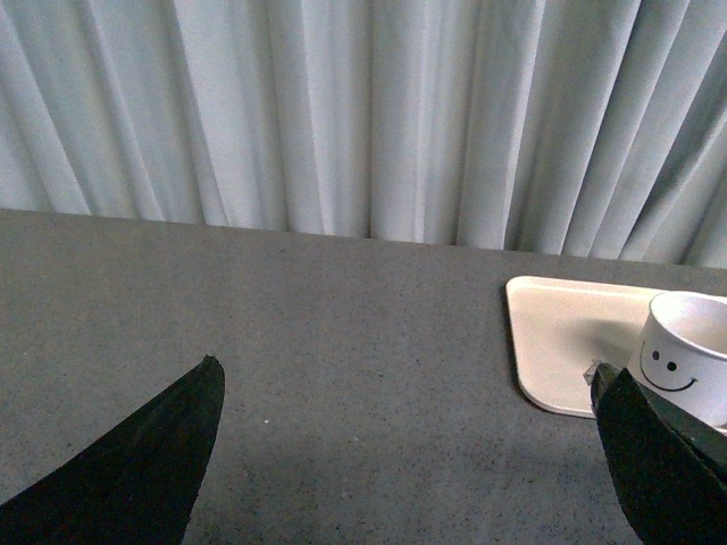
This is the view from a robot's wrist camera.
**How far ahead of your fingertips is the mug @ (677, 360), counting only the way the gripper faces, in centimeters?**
approximately 20.4 centimeters

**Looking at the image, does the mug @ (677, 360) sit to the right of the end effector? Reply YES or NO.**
YES

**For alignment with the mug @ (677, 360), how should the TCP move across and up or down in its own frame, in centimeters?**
right: 24.6 centimeters, down: 17.0 centimeters

